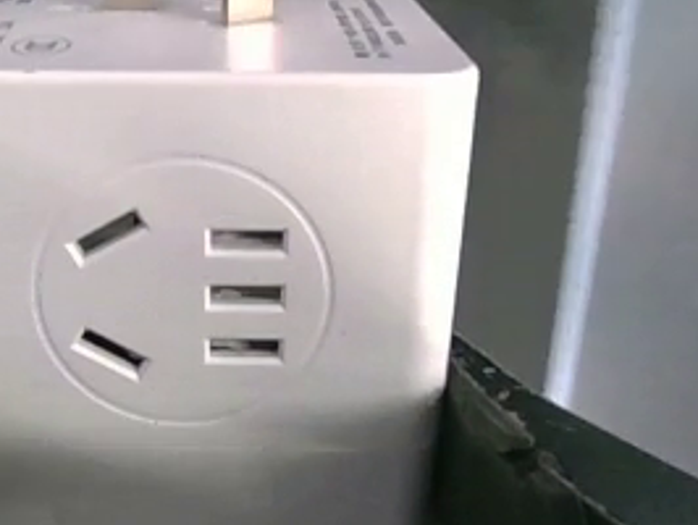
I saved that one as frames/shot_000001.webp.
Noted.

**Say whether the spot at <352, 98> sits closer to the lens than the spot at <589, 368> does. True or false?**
True

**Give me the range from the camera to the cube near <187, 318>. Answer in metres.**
Close to 0.107 m.

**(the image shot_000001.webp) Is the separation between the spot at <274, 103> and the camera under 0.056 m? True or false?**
False

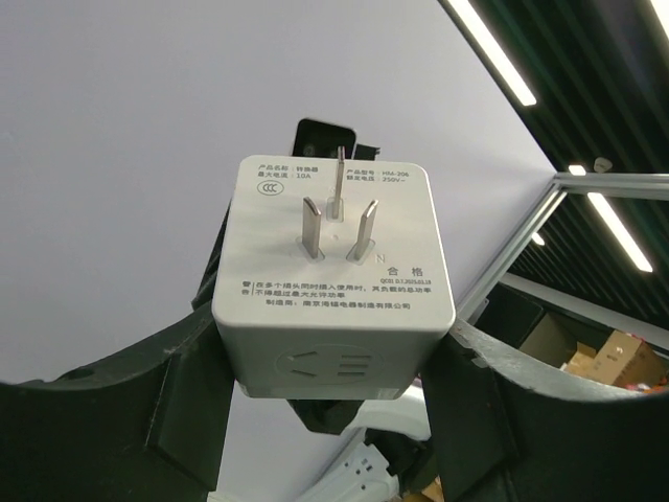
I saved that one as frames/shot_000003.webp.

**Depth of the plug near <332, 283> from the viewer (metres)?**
0.104 m or so.

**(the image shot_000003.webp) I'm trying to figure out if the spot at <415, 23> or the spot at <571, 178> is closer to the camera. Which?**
Closer: the spot at <415, 23>

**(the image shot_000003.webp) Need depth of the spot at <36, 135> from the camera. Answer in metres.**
About 0.559 m.

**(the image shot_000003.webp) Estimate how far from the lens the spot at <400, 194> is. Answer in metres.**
0.123 m, roughly.

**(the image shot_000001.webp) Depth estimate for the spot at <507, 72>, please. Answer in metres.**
It's roughly 0.372 m from the lens.

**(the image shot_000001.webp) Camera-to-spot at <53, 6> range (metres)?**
Estimated at 0.120 m.

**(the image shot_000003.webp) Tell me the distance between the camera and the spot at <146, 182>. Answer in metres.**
That's 0.615 m.

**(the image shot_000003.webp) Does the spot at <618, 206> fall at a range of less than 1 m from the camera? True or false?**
False

